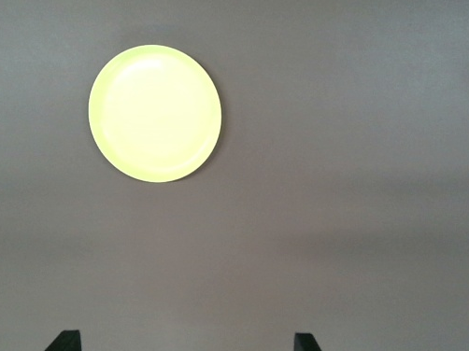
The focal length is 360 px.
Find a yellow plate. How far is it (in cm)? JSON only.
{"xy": [153, 102], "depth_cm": 50.8}
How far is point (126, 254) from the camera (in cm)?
58.2
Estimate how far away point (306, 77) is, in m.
0.494
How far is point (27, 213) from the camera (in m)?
0.568
